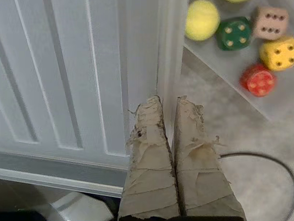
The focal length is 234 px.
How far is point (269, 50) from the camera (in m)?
0.40
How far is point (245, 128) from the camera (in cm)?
51.5
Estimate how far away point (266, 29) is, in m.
0.38
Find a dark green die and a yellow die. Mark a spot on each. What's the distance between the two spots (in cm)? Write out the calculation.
Dark green die: pixel (234, 33), depth ≈ 38.6 cm
Yellow die: pixel (279, 54), depth ≈ 39.6 cm
Difference across the image ≈ 8.7 cm
Depth difference = 39.6 - 38.6 = 1.0 cm
Total distance = √(difference across the image² + depth difference²) = √(8.7² + 1.0²) = 8.8 cm
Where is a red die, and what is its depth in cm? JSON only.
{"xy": [258, 80], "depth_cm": 41.9}
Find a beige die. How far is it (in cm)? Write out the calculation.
Position in the image: (269, 23)
Opposite edges: (252, 22), (287, 24)
Span in pixels = √((287 - 252)² + (24 - 22)²) = 35 px
Real span ≈ 5.6 cm
Distance = focal length × real span / span in pixels = 234 × 5.6 / 35 = 37.4 cm
